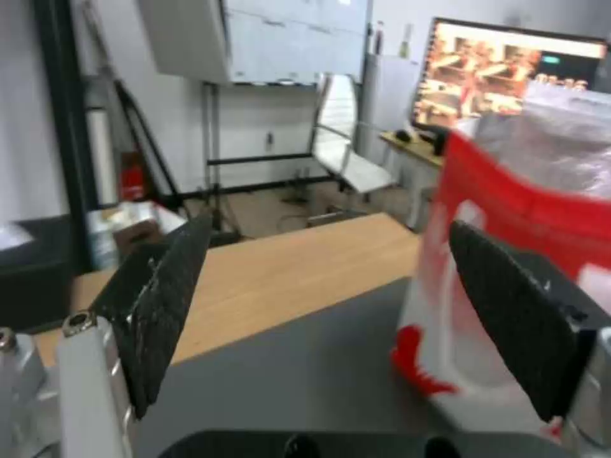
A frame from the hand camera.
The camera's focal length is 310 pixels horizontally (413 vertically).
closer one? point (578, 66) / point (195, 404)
point (195, 404)
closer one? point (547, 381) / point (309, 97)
point (547, 381)
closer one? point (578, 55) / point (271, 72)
point (578, 55)
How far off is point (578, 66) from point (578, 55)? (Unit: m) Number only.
0.03
